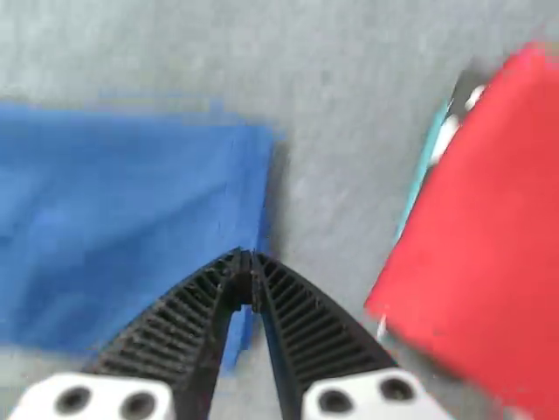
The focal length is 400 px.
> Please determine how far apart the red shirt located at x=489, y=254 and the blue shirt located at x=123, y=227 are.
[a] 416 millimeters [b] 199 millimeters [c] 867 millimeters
b
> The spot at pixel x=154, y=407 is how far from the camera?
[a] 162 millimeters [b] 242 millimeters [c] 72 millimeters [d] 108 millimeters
c
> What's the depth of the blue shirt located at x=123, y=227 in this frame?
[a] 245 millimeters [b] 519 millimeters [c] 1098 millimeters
a
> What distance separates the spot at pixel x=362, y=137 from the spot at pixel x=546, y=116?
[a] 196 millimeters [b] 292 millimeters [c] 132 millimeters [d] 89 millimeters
d
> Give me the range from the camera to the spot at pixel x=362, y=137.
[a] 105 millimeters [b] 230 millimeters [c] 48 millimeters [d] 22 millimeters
b
